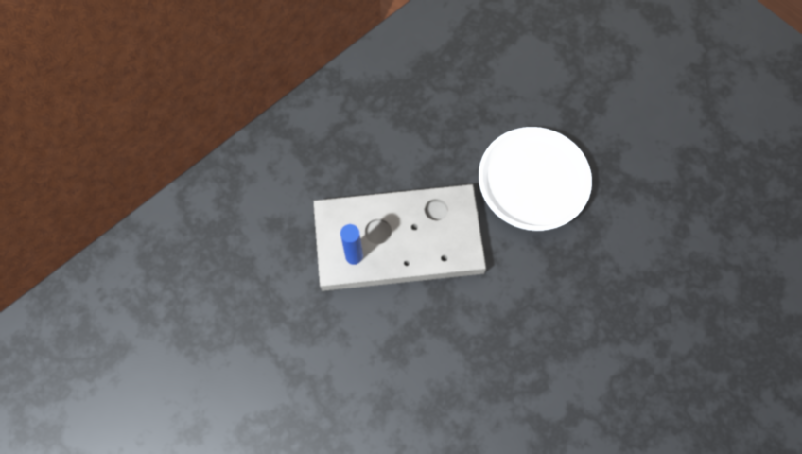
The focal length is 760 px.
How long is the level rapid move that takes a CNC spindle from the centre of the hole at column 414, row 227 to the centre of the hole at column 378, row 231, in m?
around 0.030 metres

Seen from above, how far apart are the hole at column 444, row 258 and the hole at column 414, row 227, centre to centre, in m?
around 0.035 metres

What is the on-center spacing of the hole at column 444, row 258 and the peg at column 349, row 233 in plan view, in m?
around 0.072 metres

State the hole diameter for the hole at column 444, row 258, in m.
around 0.006 metres

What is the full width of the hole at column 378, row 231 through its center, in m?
around 0.022 metres

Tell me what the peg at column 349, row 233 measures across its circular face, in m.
around 0.014 metres

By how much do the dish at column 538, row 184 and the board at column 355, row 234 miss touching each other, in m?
around 0.006 metres

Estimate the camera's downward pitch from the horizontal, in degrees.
around 69 deg

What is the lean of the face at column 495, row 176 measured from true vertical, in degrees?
around 90 deg

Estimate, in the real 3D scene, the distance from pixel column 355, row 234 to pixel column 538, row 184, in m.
around 0.176 metres

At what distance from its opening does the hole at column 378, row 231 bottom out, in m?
around 0.005 metres

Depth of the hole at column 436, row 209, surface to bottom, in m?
around 0.007 metres

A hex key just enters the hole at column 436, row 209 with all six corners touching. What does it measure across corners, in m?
around 0.019 metres

